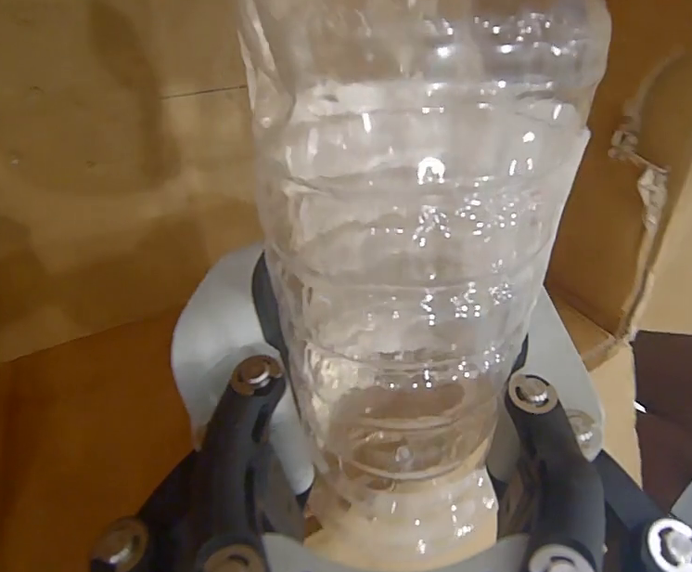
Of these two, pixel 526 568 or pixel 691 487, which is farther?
pixel 691 487

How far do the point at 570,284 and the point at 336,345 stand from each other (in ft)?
0.613

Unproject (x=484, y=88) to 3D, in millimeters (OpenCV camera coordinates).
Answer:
(23, -33, 72)

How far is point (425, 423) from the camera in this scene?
0.327 ft

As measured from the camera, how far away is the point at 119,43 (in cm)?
20.2

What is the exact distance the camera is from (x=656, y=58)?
6.30 inches

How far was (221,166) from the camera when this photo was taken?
9.69 inches

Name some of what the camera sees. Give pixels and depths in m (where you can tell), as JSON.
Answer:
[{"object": "clear plastic bottle", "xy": [424, 159]}, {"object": "brown cardboard box", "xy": [7, 66], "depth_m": 0.190}]

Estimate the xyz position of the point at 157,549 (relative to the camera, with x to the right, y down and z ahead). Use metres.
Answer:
(-0.030, 0.042, 0.074)

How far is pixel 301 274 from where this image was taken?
9.1 cm

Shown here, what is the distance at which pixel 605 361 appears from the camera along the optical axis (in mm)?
209

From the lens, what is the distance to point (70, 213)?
228 mm

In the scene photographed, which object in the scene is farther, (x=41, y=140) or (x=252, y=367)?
(x=41, y=140)

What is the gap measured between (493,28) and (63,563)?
0.193 meters

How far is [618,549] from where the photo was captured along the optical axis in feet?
0.218

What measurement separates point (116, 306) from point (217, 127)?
4.39 inches

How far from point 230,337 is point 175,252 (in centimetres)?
16.8

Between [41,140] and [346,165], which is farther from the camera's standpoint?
[41,140]
